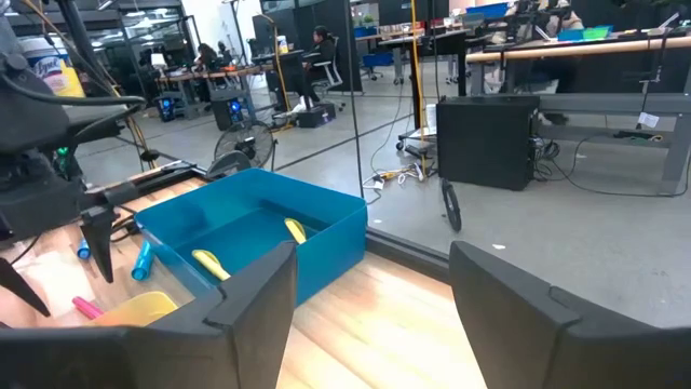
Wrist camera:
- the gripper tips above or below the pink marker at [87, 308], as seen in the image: above
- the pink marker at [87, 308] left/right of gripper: left
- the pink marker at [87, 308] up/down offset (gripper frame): down: 7.7 inches
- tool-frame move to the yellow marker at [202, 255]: left: 7.2 inches; down: 6.4 inches; forward: 11.1 inches
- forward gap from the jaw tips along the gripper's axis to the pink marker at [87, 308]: 8.7 inches
